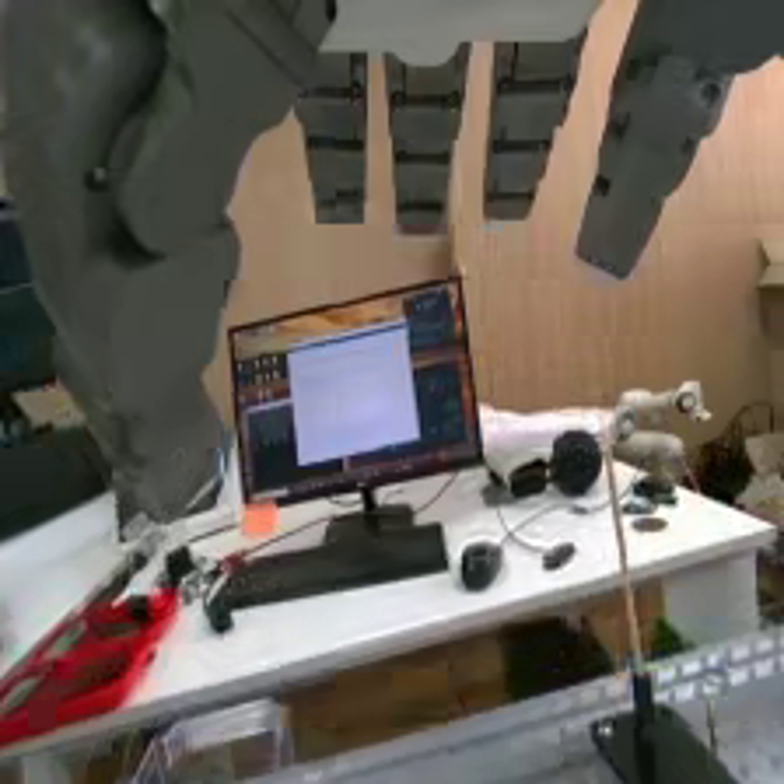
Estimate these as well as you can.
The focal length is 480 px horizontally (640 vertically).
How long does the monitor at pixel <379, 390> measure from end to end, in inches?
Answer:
20.6
